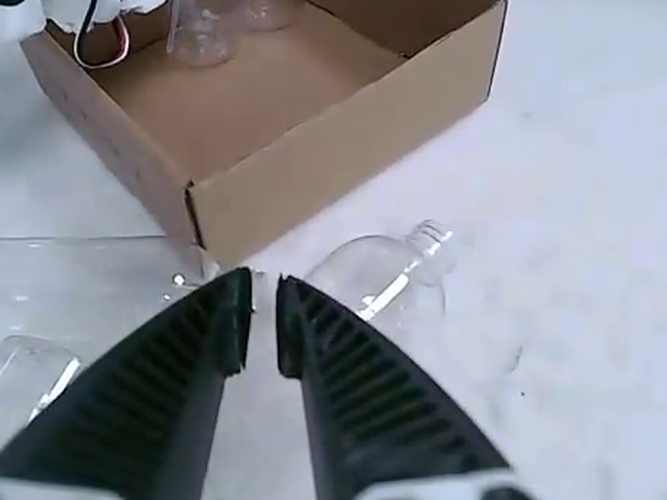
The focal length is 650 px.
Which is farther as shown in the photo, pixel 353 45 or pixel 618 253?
pixel 353 45

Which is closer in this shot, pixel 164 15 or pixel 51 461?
pixel 51 461

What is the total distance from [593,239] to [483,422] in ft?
0.292

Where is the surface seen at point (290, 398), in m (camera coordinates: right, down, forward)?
(-0.014, 0.049, 0.216)

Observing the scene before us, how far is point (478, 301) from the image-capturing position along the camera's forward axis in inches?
9.32

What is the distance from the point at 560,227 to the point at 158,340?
0.602 feet

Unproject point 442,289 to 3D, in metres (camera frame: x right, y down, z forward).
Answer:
(0.039, 0.014, 0.240)

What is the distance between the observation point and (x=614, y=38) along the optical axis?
33.4cm

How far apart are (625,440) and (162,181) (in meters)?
0.169

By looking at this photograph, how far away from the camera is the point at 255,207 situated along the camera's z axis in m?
0.230

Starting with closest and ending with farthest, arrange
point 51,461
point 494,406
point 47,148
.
point 51,461 → point 494,406 → point 47,148

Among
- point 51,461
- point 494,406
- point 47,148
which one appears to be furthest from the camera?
point 47,148

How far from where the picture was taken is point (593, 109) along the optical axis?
30.0 cm

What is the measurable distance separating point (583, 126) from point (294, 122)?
12.9 cm

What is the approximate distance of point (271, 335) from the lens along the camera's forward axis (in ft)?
0.756

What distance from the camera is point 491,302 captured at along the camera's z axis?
23.6 cm

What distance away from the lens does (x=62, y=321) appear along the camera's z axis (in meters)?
0.238

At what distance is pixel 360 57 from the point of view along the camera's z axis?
0.331 meters

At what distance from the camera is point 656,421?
8.19 inches

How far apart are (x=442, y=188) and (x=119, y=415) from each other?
0.197 meters

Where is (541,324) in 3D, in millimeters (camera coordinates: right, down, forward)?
(71, 25, 230)

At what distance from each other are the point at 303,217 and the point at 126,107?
121 millimetres
